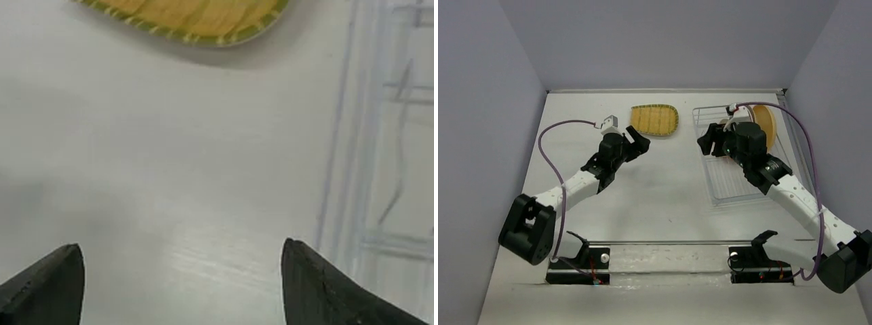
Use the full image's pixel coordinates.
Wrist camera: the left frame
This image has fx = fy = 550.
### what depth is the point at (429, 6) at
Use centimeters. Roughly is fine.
41 cm

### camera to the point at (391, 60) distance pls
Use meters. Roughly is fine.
0.40 m

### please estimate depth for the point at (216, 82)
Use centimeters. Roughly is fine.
44 cm

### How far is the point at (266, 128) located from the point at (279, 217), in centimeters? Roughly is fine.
7 cm

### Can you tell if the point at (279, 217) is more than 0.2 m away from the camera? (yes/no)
Yes

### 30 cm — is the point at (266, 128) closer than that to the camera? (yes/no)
No

